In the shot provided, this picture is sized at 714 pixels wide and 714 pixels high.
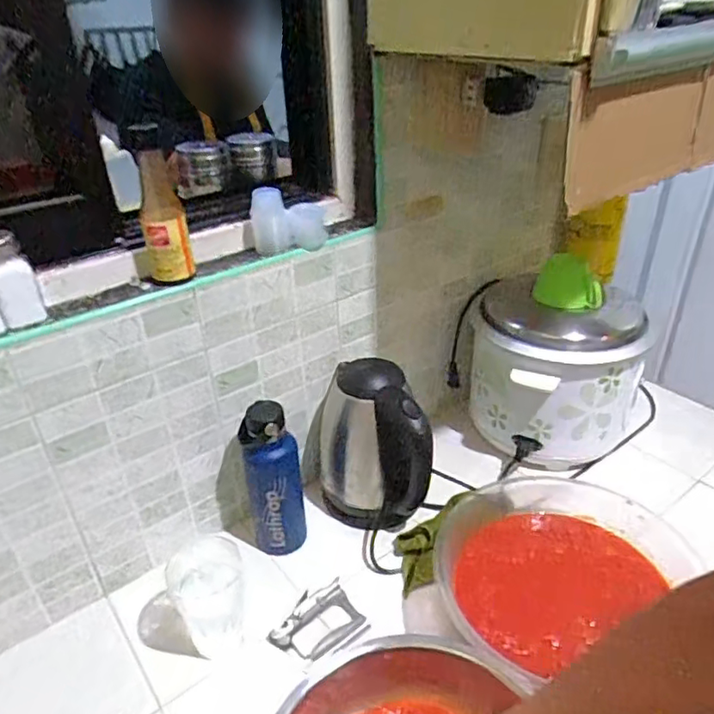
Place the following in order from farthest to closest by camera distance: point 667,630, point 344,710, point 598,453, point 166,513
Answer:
point 598,453 → point 166,513 → point 344,710 → point 667,630

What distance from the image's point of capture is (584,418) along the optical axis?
2.886 ft

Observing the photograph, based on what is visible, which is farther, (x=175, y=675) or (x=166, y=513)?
(x=166, y=513)

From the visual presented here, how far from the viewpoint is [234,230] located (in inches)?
29.07

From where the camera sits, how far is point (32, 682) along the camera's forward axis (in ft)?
2.237

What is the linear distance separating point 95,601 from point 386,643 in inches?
15.86

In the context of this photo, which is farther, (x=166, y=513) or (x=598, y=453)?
(x=598, y=453)

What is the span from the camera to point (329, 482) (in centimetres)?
83.8

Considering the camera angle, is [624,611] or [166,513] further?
[166,513]

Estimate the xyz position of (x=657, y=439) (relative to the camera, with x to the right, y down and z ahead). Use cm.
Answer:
(58.3, 15.9, 113.5)

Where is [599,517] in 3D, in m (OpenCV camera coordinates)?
(0.317, 0.210, 0.766)

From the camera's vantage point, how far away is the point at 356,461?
810 mm

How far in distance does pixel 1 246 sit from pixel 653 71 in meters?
0.659

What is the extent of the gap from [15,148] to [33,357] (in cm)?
21.0

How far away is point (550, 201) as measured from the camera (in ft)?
3.018

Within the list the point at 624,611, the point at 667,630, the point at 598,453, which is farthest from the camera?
the point at 598,453

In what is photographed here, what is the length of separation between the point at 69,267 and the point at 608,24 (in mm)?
582

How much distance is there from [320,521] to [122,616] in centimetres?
28.4

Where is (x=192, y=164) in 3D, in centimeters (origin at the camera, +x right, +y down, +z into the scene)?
(-21.7, -25.4, 77.2)

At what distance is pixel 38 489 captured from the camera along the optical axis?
65.5cm

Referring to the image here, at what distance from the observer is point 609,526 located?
0.761m

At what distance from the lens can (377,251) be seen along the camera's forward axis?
32.48 inches

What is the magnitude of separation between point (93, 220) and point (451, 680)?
0.616 m
